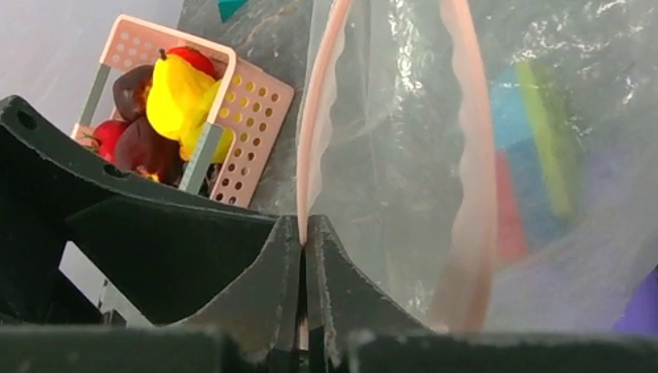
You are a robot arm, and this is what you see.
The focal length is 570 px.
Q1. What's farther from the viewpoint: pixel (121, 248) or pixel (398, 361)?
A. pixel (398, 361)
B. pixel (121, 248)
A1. B.

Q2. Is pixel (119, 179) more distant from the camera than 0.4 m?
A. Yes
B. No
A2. B.

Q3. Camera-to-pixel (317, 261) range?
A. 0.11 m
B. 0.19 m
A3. A.

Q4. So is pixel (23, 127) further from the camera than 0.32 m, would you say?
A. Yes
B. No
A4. B.

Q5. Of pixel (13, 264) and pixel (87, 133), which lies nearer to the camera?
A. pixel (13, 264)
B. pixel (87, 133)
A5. A.

